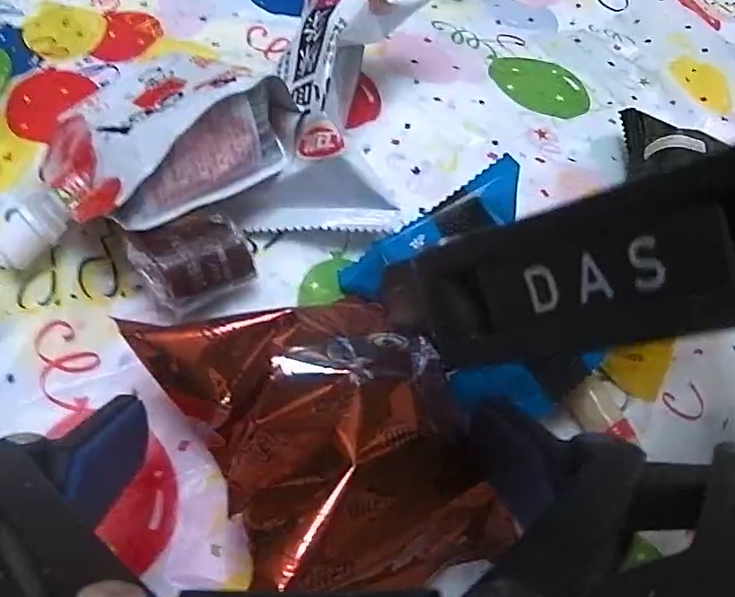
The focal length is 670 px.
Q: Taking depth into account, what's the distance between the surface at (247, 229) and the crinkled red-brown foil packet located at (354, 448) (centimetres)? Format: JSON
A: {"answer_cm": 11.0}
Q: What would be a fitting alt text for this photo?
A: A robot gripper's dark jaws reach around a shiny foil packet among wrapped snacks on a colorful party tablecloth.
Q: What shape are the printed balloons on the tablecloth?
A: They are rounded ovals.
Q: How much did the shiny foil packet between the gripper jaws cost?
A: The photo can't tell us its price.
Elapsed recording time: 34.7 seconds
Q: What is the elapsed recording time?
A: 34.7 seconds
